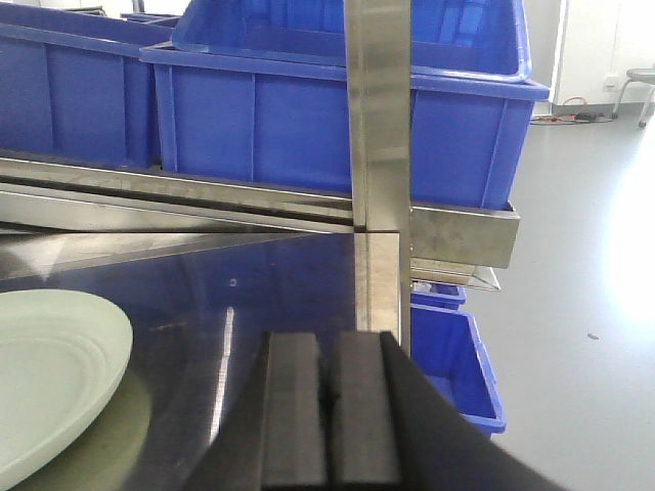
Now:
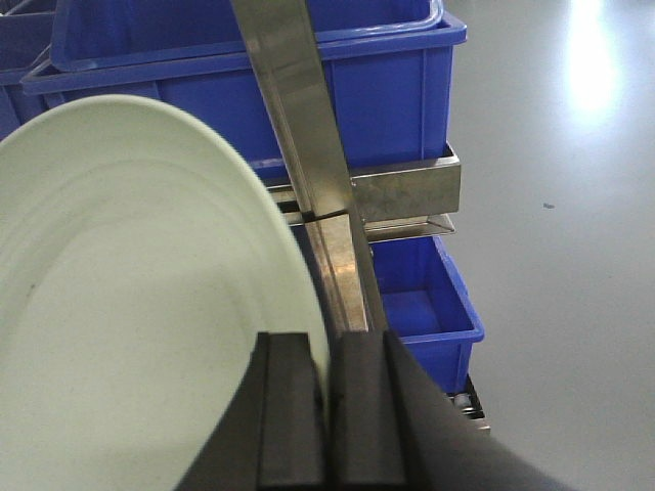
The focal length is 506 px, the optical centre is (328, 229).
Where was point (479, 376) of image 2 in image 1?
hidden
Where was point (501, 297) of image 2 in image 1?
[527, 413]
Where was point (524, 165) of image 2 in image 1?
[573, 290]
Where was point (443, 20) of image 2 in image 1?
[529, 82]
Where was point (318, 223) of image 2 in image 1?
[368, 235]
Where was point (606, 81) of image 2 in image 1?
out of view
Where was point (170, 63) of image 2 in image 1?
[272, 62]
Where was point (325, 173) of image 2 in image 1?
[387, 190]
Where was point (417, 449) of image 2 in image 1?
on the gripper
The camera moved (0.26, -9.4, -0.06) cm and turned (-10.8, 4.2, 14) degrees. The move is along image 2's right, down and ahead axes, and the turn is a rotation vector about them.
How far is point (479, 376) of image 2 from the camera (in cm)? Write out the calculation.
Match in image 1: hidden, so can't triangulate
Depth ≈ 123.4 cm
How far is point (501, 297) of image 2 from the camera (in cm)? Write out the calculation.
Match in image 1: (527, 413)
Lens distortion: small
Corrected for the turn = (527, 413) rotated by (10.8, -4.2, -14) degrees = (503, 263)
Shift in y = 263 - 297 = -34 px
Pixels from centre = 263 - 229 = 34 px
Depth = (focal length · move down - pixels from centre · move ahead) / shift = (506 · (-9.4) - 34 · (-0.06)) / (-34) = (-4756.4 - (-2.04)) / (-34) = -4754.36 / (-34) = 139.8 cm
